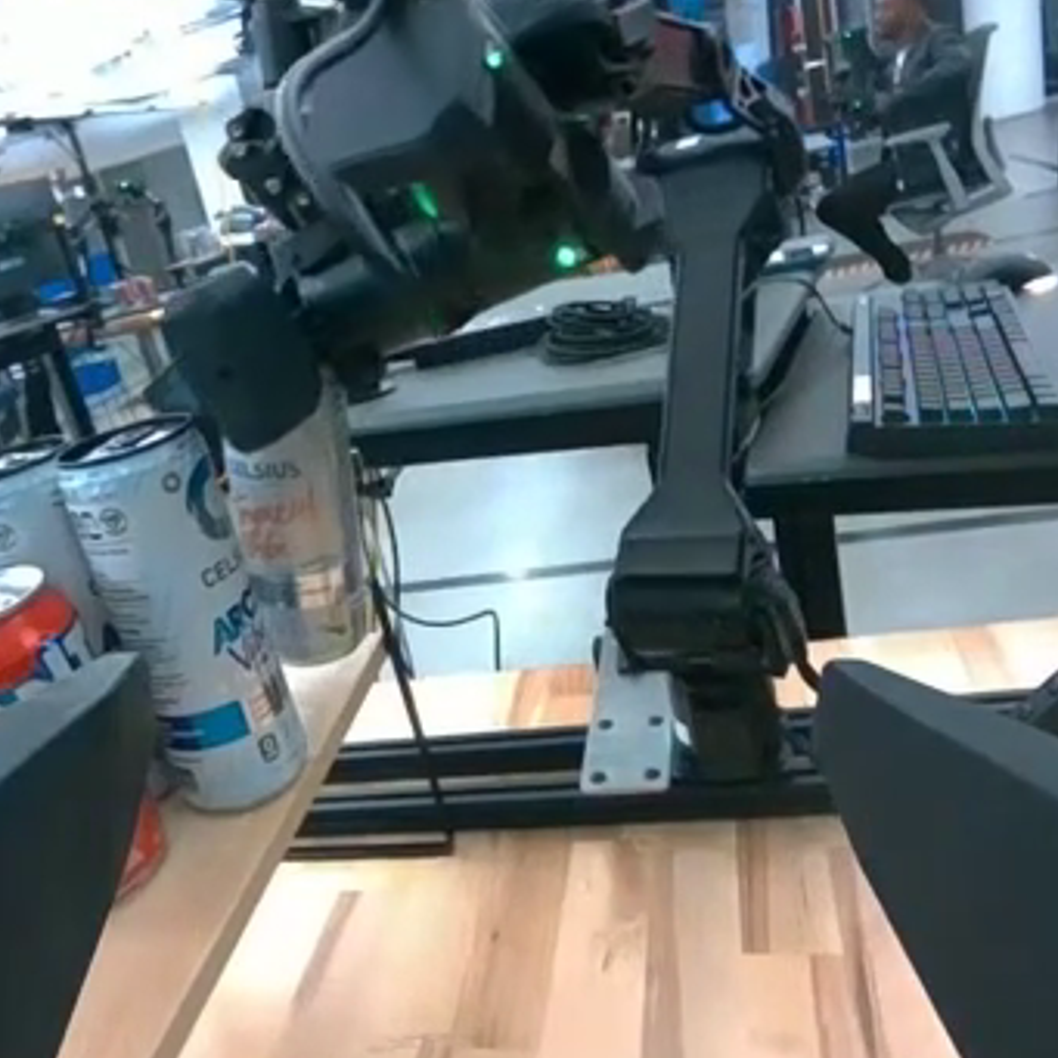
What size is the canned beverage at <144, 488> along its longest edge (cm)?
15.8 centimeters.
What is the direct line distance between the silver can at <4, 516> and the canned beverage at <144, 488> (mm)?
It comes to 58 millimeters.
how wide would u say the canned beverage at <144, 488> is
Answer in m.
Probably around 0.050 meters.
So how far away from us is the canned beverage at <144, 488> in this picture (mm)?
About 366 millimeters from the camera.
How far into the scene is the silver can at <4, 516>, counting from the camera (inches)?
14.9 inches.
